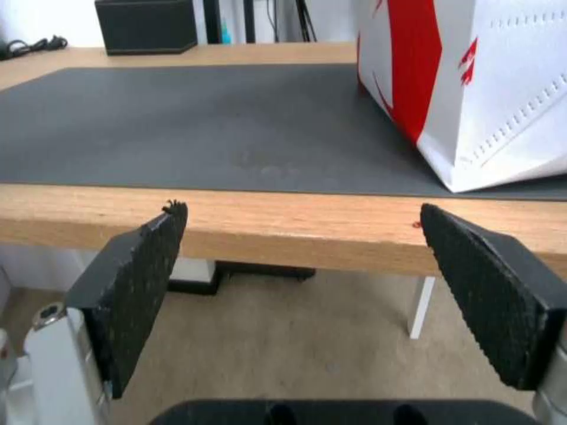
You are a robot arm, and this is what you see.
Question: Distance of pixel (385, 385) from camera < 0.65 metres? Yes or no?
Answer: No

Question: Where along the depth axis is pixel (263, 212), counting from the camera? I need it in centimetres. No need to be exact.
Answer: 25 centimetres

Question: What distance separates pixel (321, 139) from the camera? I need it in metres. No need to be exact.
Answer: 0.34 metres

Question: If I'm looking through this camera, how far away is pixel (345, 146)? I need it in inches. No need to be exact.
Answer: 13 inches

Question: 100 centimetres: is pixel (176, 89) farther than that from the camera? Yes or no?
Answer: No

